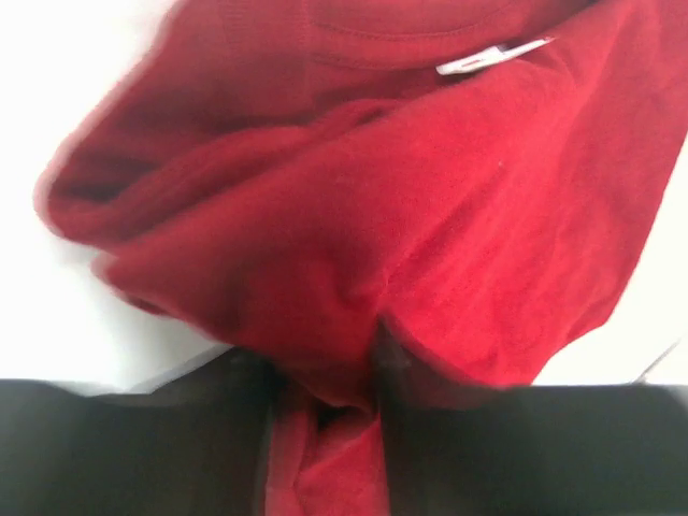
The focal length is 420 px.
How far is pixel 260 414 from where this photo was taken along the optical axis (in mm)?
111

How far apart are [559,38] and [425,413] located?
160 mm

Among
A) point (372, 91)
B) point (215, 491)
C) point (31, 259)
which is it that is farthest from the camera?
point (372, 91)

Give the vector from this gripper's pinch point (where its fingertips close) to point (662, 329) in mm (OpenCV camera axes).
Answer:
(408, 68, 377)

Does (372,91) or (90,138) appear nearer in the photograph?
(90,138)

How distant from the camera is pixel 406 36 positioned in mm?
123

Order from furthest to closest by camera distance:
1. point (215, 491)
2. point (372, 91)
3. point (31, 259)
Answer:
point (372, 91), point (31, 259), point (215, 491)

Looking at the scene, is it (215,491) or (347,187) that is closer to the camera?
(215,491)

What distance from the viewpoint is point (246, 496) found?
0.098 meters

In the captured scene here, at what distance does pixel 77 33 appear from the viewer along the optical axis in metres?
0.086

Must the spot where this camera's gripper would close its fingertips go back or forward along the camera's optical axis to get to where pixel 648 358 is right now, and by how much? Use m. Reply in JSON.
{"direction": "forward", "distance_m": 0.395}

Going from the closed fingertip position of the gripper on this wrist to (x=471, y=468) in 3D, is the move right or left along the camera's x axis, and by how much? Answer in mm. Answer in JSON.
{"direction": "right", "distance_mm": 21}

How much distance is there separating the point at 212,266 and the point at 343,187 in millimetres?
39

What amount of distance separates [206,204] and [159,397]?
51 mm

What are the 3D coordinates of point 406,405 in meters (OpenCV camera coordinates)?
(0.011, 0.026, 0.076)

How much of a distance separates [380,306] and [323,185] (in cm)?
4.3

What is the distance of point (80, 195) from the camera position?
96 millimetres

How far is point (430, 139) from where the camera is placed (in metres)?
0.125

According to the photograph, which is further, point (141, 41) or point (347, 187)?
point (347, 187)

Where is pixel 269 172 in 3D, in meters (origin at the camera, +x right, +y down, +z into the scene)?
(-0.019, -0.023, 0.107)

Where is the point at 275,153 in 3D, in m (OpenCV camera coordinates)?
(-0.017, -0.028, 0.108)

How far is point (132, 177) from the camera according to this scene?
99mm

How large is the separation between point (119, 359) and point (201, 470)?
0.212ft

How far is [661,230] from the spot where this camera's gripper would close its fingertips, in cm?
35.9

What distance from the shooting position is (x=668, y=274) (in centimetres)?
43.9

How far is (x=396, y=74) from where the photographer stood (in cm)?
12.6
